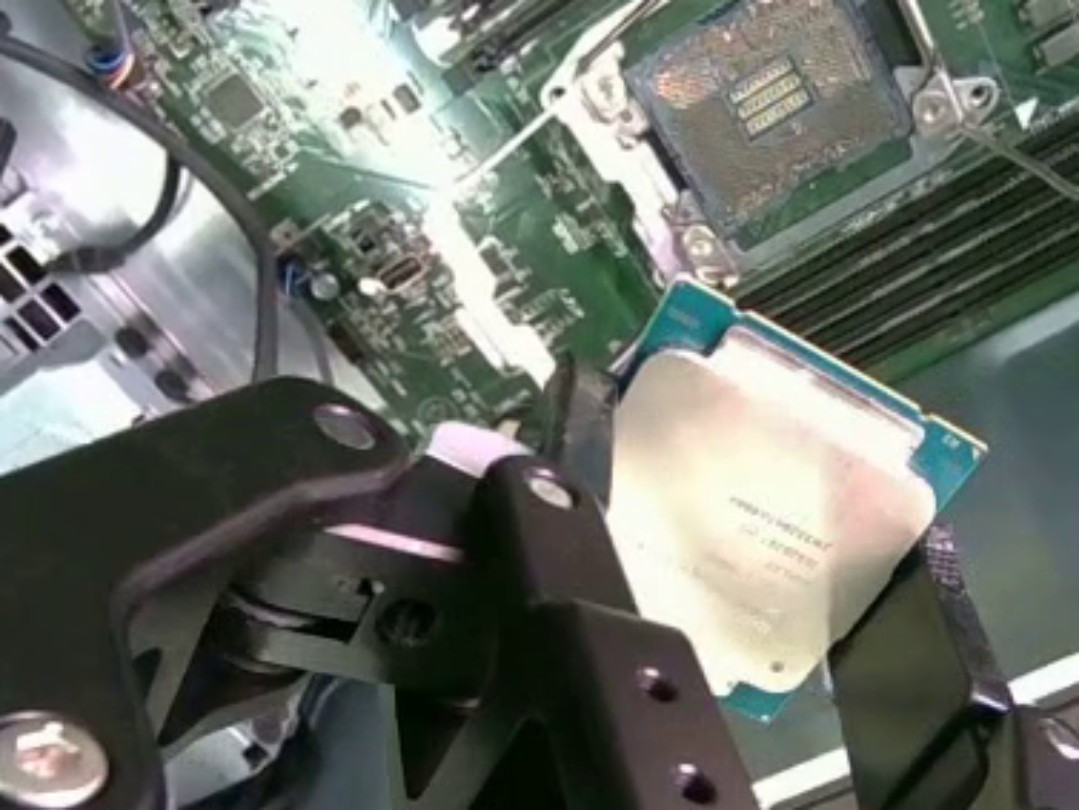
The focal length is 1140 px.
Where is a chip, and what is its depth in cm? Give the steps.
Pixel: (777, 93)
Endpoints: (667, 153), (871, 37)
Apparent span = sqrt((871 - 667)**2 + (153 - 37)**2) = 235 px
Physical span ~ 5.9 cm
Distance = focal length * physical span / apparent span = 1140 * 5.9 / 235 = 28.6 cm
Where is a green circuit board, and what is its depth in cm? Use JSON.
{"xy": [362, 52], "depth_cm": 29.1}
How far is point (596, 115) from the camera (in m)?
0.293
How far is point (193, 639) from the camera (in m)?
0.092
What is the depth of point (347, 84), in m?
0.295
